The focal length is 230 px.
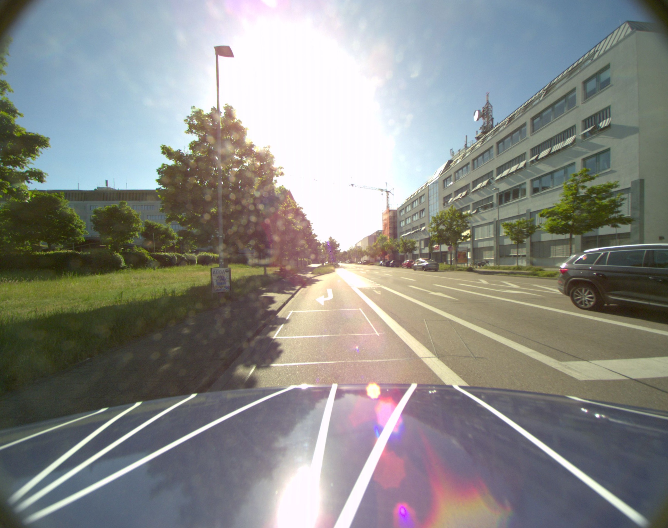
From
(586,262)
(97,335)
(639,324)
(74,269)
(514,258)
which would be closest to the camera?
(97,335)

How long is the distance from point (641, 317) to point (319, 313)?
27.2ft

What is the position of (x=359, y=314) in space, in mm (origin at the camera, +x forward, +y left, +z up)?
(7145, -722, -1470)

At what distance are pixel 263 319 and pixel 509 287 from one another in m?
12.1

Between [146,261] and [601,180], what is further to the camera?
[146,261]

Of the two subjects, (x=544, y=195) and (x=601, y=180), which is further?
(x=544, y=195)

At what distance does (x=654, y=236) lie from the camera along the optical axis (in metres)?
18.0

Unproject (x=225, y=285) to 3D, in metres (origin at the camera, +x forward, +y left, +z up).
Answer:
(8.59, 4.04, -0.67)

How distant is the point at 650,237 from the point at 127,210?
48.5 m

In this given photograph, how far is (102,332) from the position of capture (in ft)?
14.0

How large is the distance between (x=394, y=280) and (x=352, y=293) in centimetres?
682

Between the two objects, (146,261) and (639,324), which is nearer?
(639,324)

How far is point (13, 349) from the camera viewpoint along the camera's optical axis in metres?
3.60

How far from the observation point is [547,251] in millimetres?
25609

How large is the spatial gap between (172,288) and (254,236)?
6271 millimetres

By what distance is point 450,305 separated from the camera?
8.03m

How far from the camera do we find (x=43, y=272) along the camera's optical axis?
2157cm

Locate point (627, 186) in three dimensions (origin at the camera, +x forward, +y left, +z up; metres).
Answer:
(18.54, -23.09, 6.30)

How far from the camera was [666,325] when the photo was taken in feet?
17.1

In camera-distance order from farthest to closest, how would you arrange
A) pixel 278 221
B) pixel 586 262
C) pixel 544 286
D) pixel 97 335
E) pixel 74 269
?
1. pixel 74 269
2. pixel 544 286
3. pixel 278 221
4. pixel 586 262
5. pixel 97 335

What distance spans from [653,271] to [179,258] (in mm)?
39960

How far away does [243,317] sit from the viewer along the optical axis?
6659 mm

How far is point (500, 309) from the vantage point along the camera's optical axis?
7275 mm
